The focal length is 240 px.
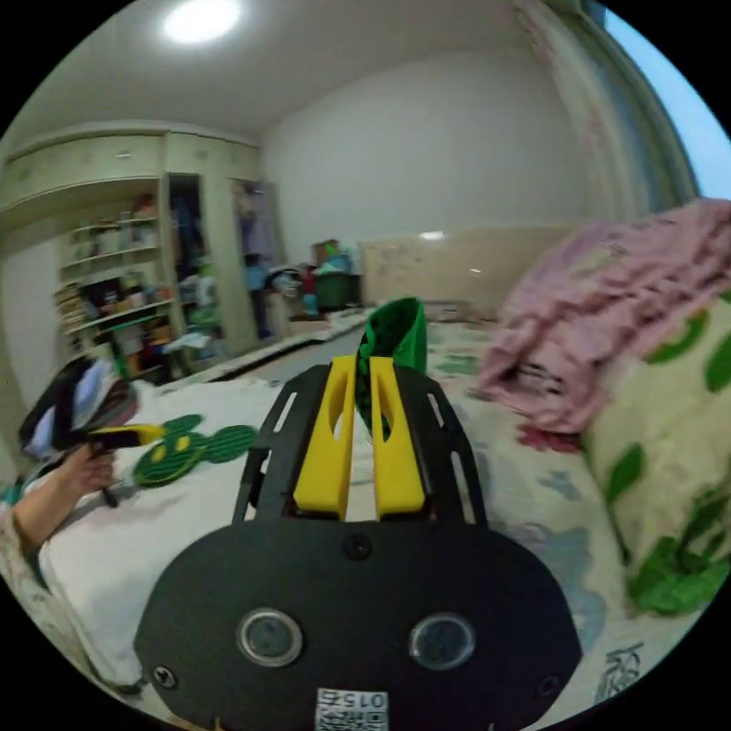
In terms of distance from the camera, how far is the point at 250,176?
352.3 centimetres

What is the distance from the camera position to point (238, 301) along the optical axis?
12.655 feet

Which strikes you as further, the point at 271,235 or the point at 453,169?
the point at 271,235

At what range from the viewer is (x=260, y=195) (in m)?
3.778

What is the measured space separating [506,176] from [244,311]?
14.940 feet

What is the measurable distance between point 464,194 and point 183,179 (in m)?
4.392

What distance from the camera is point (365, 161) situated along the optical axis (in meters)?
2.811

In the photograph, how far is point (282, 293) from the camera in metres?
3.488

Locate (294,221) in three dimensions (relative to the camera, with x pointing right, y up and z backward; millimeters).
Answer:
(-1259, 2588, -3764)

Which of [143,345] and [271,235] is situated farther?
[271,235]

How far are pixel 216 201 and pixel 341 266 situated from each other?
2.696 meters

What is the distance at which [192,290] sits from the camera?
322.7cm

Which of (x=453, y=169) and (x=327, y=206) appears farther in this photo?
(x=327, y=206)

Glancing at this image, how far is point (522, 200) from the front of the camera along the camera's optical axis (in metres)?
2.094

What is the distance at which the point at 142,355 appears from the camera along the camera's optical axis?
9.416ft

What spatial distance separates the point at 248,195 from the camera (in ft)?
11.870

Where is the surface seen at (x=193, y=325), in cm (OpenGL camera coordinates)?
(-285.6, 65.7, -335.5)

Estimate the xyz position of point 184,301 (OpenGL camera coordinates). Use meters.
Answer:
(-2.931, 1.040, -3.146)

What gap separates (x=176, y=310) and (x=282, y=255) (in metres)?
2.166

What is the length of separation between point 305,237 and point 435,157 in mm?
2455

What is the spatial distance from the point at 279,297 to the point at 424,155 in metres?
2.965
